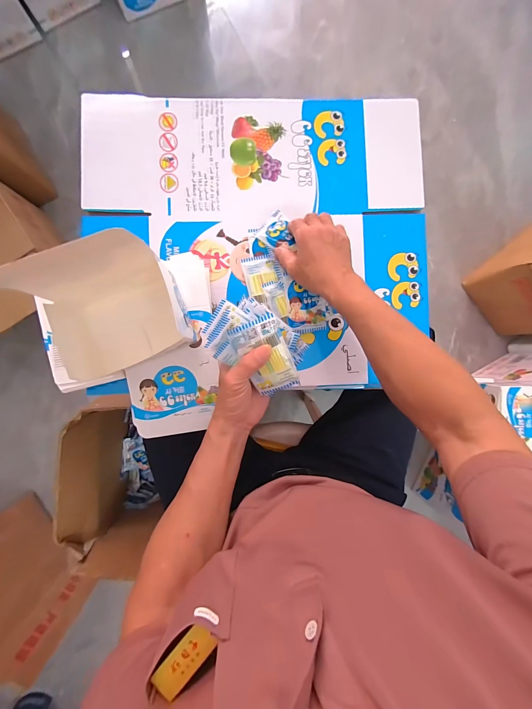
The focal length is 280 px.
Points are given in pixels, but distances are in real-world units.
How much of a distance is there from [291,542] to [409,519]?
12.3 centimetres

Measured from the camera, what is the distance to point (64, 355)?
36.8 centimetres

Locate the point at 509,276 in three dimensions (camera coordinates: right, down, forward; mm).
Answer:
(753, -241, 868)

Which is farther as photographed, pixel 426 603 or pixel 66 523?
pixel 66 523

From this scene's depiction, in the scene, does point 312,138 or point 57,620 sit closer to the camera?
point 312,138

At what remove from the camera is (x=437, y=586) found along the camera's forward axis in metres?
0.22

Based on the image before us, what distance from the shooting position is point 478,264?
3.343ft

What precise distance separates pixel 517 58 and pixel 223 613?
1789mm

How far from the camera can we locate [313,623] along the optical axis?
20.4 cm

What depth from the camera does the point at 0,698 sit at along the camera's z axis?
1.01 metres

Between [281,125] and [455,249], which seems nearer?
[281,125]

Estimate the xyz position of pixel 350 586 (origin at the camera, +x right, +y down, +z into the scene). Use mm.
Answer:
(70, 192, 233)

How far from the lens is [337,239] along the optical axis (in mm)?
399

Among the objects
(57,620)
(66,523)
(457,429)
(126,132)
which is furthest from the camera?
(57,620)

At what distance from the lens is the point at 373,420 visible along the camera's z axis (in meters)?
0.54

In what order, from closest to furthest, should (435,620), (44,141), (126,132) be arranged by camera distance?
(435,620)
(126,132)
(44,141)

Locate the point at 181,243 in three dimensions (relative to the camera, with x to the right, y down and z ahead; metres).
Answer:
(-0.142, -0.187, 0.472)

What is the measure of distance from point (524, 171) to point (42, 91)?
68.77 inches

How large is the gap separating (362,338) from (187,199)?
36.8cm

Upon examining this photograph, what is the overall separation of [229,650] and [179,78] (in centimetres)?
142.2

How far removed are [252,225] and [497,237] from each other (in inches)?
41.97

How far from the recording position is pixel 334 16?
0.92m

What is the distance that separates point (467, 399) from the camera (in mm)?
285
